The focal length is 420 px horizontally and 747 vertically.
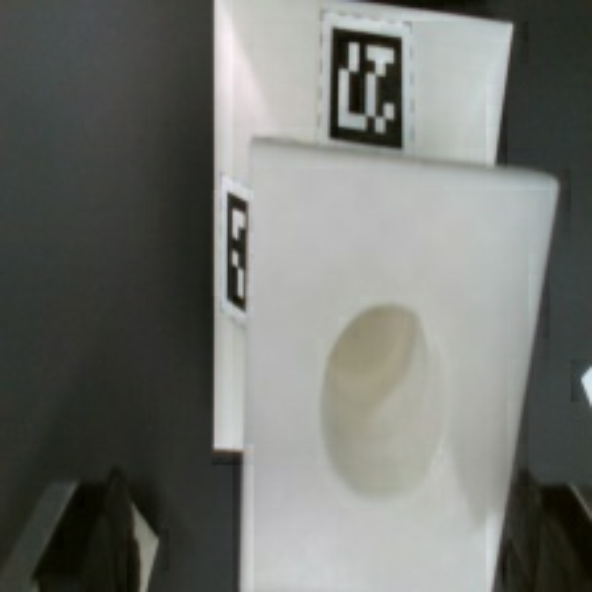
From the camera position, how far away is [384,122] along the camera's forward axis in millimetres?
111

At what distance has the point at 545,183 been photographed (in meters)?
0.074

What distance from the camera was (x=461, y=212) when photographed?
0.075 metres

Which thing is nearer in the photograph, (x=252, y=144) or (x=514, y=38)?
(x=252, y=144)

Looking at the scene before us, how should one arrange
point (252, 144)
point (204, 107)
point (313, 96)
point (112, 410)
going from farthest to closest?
point (112, 410), point (204, 107), point (313, 96), point (252, 144)

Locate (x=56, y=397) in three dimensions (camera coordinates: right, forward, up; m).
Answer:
(-0.089, 0.153, -0.022)

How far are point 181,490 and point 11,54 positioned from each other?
0.101m

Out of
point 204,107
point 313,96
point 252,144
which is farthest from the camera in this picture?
point 204,107

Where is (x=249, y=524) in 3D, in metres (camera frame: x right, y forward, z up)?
(-0.010, 0.086, -0.027)

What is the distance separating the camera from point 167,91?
133 mm

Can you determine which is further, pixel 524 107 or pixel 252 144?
pixel 524 107

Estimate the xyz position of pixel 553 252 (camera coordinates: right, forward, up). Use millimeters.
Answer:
(88, 145, 8)

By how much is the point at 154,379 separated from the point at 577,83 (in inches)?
6.06

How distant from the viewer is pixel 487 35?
118 millimetres

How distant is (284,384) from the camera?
0.081 meters

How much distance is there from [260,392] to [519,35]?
4.23 inches

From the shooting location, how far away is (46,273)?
14.4cm

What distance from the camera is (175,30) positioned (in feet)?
0.425

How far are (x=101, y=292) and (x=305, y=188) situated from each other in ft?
0.330

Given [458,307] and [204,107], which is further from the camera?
[204,107]

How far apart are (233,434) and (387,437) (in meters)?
0.059

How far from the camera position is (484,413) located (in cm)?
8.2

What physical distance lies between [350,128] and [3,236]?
0.118 metres
